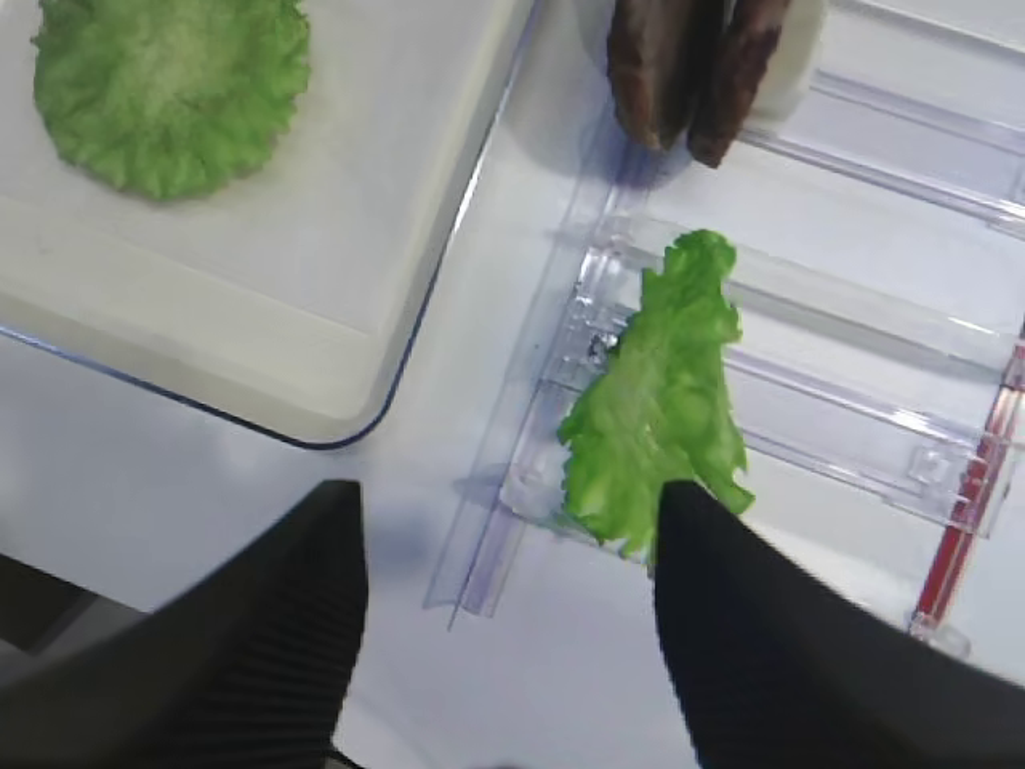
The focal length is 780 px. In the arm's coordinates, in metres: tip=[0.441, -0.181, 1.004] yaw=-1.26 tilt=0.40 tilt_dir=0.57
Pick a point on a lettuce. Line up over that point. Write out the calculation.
Lettuce: at (165, 96)
Spot straight below the gripper: (561, 429)
Gap right in the picture ≈ -0.157 m
Gap up in the picture ≈ 0.130 m
Picture right, in the arm's axes = (cos(yaw), sin(yaw)) = (cos(-1.26), sin(-1.26)) = (0.306, -0.952)
Picture up, in the arm's axes = (-sin(yaw), cos(yaw)) = (0.952, 0.306)
Move = gap right * picture right + gap up * picture up = -0.157 * (0.306, -0.952) + 0.130 * (0.952, 0.306) = (0.076, 0.189) m
Target = tip + move = (0.441, -0.181) + (0.076, 0.189) = (0.517, 0.008) m
Length of the move = sqrt(0.076^2 + 0.189^2) = 0.204 m
Lined up before the move (within 0.02 m)? 0.204 >= 0.02, so no
